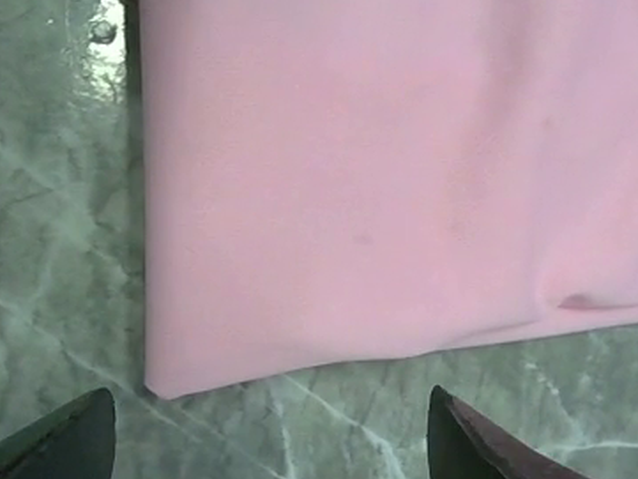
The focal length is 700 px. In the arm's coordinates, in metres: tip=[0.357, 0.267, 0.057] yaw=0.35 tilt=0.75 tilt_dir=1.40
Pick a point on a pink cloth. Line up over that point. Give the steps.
Pink cloth: at (444, 122)
Where the gripper would land: (222, 369)
Gap right in the picture ≈ 0.062 m
Gap up in the picture ≈ 0.061 m
Picture right, in the arm's axes = (cos(yaw), sin(yaw)) = (cos(0.35), sin(0.35)) = (0.939, 0.343)
Picture up, in the arm's axes = (-sin(yaw), cos(yaw)) = (-0.343, 0.939)
Move = gap right · picture right + gap up · picture up = 0.062 · (0.939, 0.343) + 0.061 · (-0.343, 0.939) = (0.037, 0.079) m
New position = tip + move = (0.357, 0.267) + (0.037, 0.079) = (0.394, 0.346) m
Length of the move = √(0.037² + 0.079²) = 0.087 m
Lined up before the move (within 0.02 m)? 0.087 ≥ 0.02, so no
